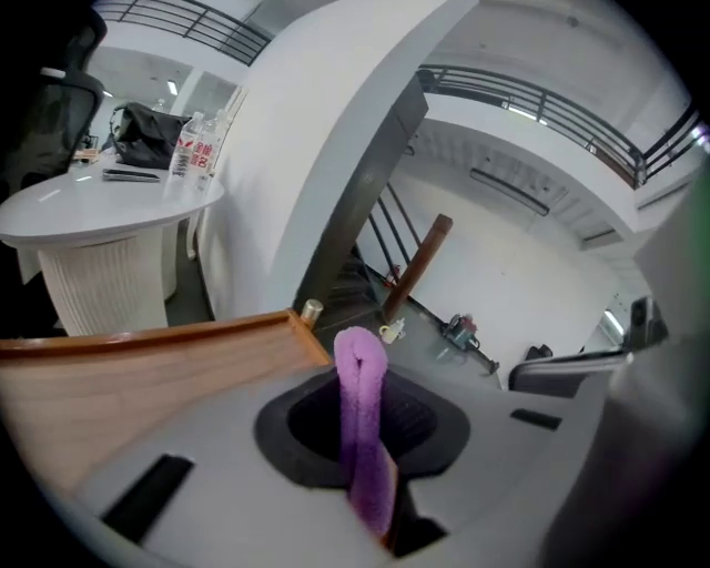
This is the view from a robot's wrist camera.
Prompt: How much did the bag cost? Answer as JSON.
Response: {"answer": "The price can't be told from the photo."}

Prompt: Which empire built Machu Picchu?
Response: The Inca Empire

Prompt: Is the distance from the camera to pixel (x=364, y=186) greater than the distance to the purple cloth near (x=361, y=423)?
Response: yes

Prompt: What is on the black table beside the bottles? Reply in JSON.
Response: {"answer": "The table is white, not black; a dark bag is on it beside the bottles."}

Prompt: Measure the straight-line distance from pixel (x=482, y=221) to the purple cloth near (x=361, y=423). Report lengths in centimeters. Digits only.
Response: 286

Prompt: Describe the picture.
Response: A fisheye view of an indoor space shows a fuzzy purple item in front of the camera, with a table, a staircase and an upper level with railings beyond.

